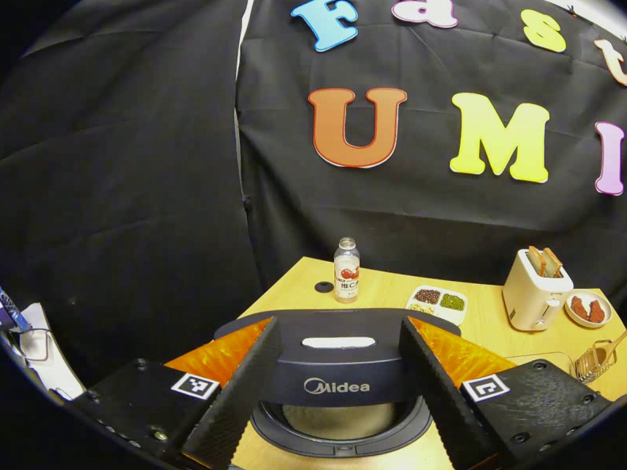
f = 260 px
<question>Tell me the distance from the viewpoint to the white toaster near x=533, y=292. No need to be exact. Reply in plain English.</question>
<answer>Measured from the camera, the white toaster near x=533, y=292 is 358 mm away.</answer>
<question>Straight-line distance, the small bottle near x=346, y=271 to the white toaster near x=533, y=292? No need to be exact. Reply in plain English.</question>
<answer>The distance from the small bottle near x=346, y=271 to the white toaster near x=533, y=292 is 426 mm.</answer>
<question>How far from point x=505, y=95 is the divided dish near x=436, y=302? No need to be exact. Reply in plain English.</question>
<answer>The 3D distance between the divided dish near x=436, y=302 and point x=505, y=95 comes to 709 mm.</answer>
<question>camera to the divided dish near x=436, y=302 distance pls
No need to be exact. Reply in plain English.</question>
<answer>From where the picture was taken, the divided dish near x=436, y=302 is about 543 mm away.</answer>
<question>Give the depth of the dark rice cooker near x=338, y=387 relative to the camera. No need to be exact. Reply in plain English.</question>
<answer>The camera sees the dark rice cooker near x=338, y=387 at a depth of 122 mm.</answer>
